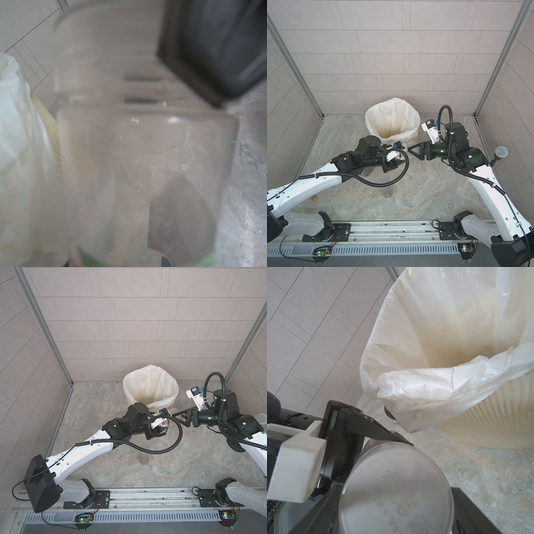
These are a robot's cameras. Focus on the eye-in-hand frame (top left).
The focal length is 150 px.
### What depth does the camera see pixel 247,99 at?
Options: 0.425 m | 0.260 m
0.425 m

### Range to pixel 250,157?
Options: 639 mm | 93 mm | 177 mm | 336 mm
336 mm

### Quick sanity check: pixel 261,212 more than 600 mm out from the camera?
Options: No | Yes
No

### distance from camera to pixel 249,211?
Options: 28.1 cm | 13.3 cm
28.1 cm

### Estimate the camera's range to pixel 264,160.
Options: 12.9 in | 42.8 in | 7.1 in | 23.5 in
12.9 in

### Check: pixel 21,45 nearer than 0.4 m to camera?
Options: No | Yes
No

